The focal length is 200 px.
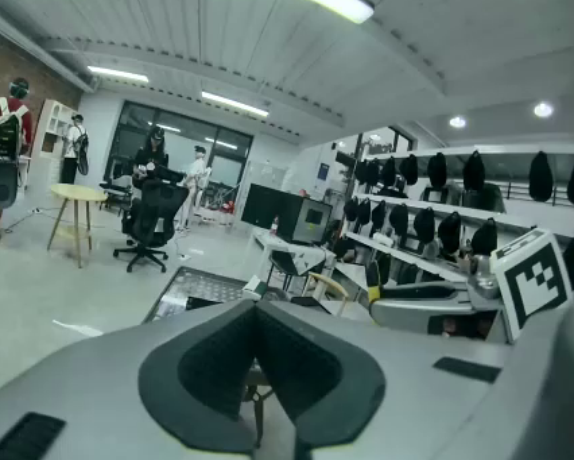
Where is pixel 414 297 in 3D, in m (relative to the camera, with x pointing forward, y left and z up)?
(0.225, -0.150, -0.080)

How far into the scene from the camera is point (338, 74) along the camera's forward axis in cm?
218.4

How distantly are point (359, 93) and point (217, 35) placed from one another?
205.3 cm

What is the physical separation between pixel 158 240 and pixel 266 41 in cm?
258.6

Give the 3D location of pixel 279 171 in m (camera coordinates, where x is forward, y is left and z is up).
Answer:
(4.747, 0.155, 1.387)

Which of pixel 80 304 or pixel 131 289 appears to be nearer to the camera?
pixel 80 304

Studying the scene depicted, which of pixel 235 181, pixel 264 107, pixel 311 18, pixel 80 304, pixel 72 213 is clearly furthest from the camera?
pixel 235 181

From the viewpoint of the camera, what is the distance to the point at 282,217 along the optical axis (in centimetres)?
209.0

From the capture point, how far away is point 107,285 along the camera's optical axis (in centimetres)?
137.1

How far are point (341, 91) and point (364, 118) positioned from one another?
796 millimetres

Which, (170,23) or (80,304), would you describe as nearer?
(80,304)

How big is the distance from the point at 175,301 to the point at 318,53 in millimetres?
2699

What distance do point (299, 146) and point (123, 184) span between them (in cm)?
429.8

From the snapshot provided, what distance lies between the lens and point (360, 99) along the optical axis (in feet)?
8.580

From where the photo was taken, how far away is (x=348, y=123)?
11.402 ft

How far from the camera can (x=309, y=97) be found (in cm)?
297.4

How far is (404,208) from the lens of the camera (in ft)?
5.135

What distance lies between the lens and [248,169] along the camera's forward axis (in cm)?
450.5

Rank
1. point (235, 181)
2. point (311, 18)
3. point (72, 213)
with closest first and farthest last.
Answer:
point (311, 18)
point (72, 213)
point (235, 181)

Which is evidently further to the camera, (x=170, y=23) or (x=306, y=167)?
(x=306, y=167)

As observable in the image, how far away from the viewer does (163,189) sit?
5.527 feet

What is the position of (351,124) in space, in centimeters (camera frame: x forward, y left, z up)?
(347.0, -124.6, 190.6)

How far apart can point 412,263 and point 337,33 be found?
218.6 cm
